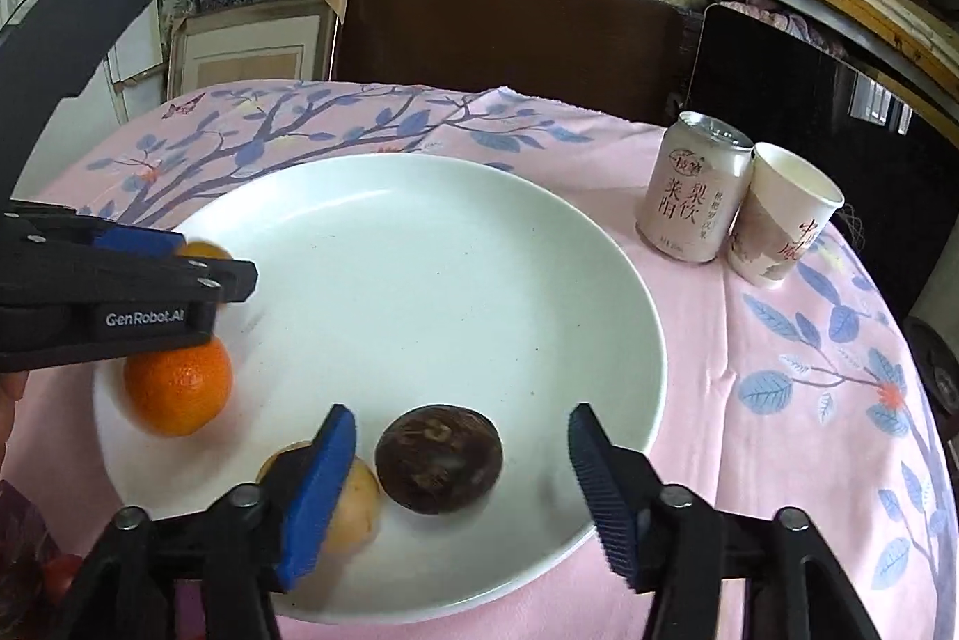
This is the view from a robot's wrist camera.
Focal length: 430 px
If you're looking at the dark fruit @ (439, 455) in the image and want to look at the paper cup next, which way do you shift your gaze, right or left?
Right
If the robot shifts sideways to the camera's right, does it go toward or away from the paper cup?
Toward
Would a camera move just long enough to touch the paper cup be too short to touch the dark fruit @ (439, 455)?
No
